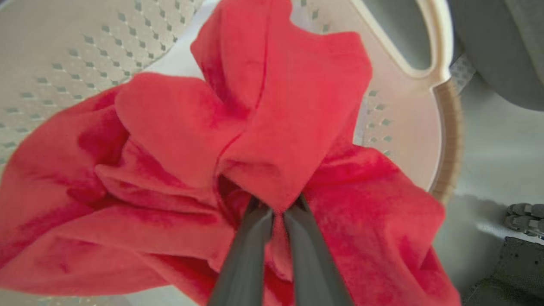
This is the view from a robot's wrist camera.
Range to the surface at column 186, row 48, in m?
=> The depth is 0.202 meters.
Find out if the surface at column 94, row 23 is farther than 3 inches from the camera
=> Yes
